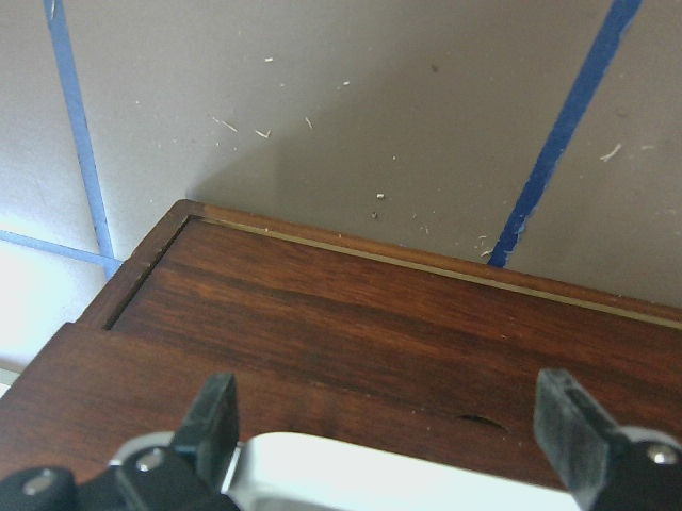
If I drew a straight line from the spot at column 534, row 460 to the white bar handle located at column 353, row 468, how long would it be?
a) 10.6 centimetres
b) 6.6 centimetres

b

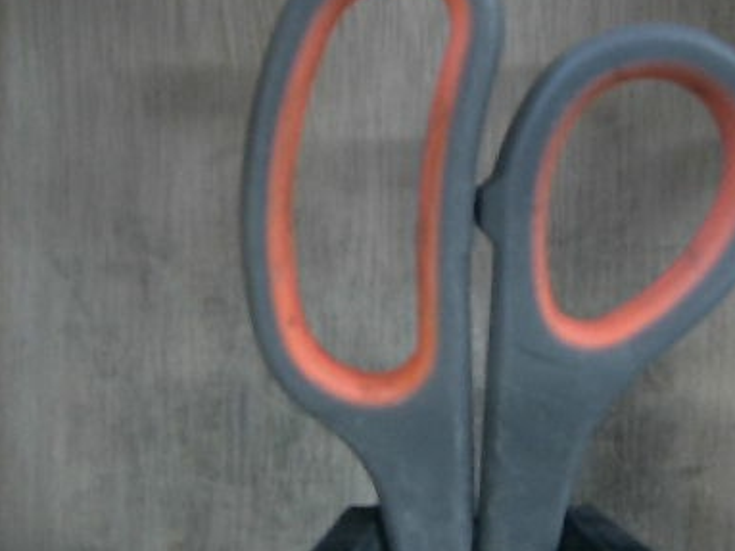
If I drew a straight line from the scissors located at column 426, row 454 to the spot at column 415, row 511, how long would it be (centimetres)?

0.9 centimetres

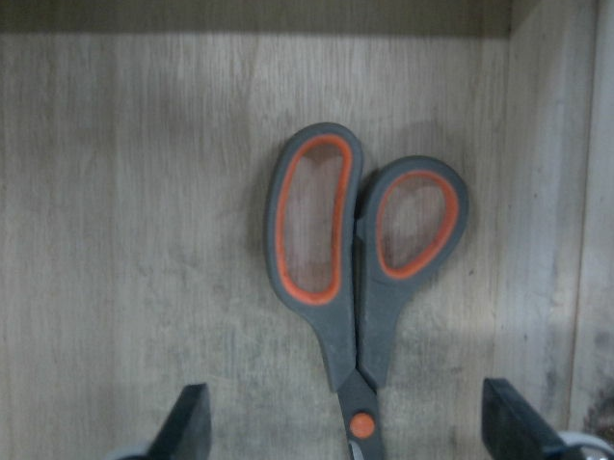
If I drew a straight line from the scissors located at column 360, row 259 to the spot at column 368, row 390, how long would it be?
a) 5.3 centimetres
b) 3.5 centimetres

a

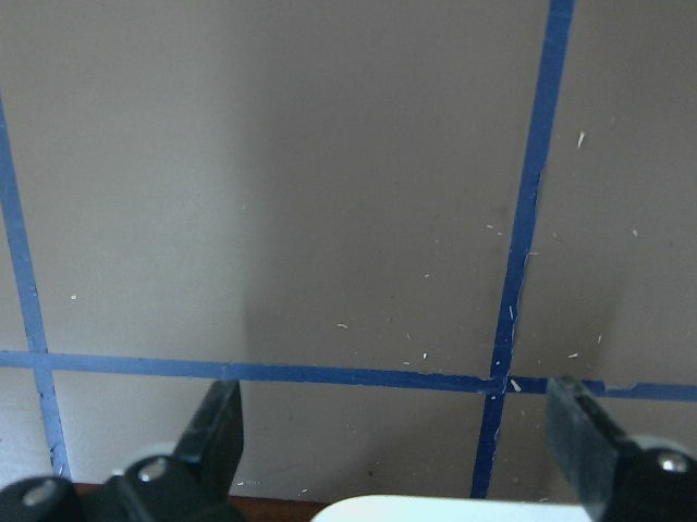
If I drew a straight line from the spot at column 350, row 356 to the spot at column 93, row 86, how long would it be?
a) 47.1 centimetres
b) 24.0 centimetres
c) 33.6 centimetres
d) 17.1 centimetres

d

